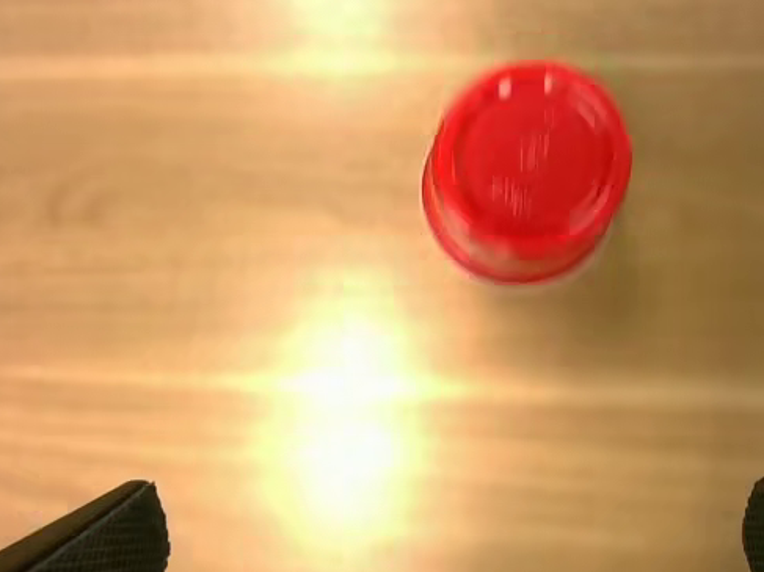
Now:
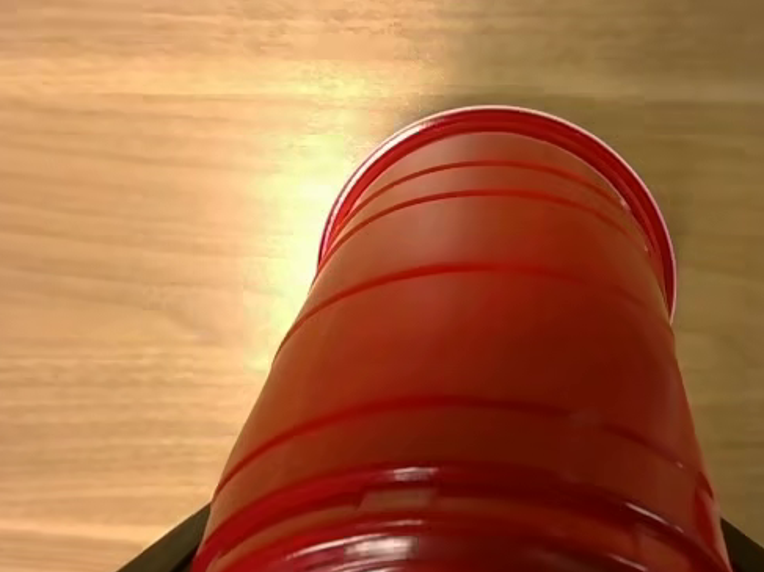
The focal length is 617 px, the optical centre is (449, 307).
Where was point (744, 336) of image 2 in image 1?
[691, 211]
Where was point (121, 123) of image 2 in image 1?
[314, 87]
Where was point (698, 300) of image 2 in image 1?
[660, 187]
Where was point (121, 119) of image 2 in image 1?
[314, 85]
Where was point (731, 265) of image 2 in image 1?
[677, 164]
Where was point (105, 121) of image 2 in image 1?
[305, 87]
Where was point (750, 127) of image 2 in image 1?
[677, 82]
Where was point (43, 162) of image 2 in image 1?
[262, 112]
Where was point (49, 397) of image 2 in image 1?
[233, 272]
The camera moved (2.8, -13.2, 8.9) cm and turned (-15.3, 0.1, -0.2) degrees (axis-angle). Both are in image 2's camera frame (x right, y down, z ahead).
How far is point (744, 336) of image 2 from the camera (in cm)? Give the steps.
Same point in image 1: (691, 211)
Lens distortion: small
Without the rotation = (691, 211) rotated by (15.3, -0.1, 0.2) degrees = (710, 32)
Shift in y = 32 − 336 = -304 px
Pixels from centre = 32 − 307 = -275 px
Depth = (focal length × move down − pixels from centre × move ahead) ÷ shift = (617 × (-13.2) − (-275) × 8.9) ÷ (-304) = (-8144.4 − (-2447.5)) ÷ (-304) = -5696.9 ÷ (-304) = 18.7 cm
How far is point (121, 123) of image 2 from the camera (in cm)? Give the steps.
Same point in image 1: (314, 87)
Lens distortion: small
Without the rotation = (314, 87) rotated by (15.3, -0.1, 0.2) degrees = (294, -125)
Shift in y = -125 − 123 = -248 px
Pixels from centre = -125 − 307 = -432 px
Depth = (focal length × move down − pixels from centre × move ahead) ÷ shift = (617 × (-13.2) − (-432) × 8.9) ÷ (-248) = (-8144.4 − (-3844.8)) ÷ (-248) = -4299.6 ÷ (-248) = 17.3 cm
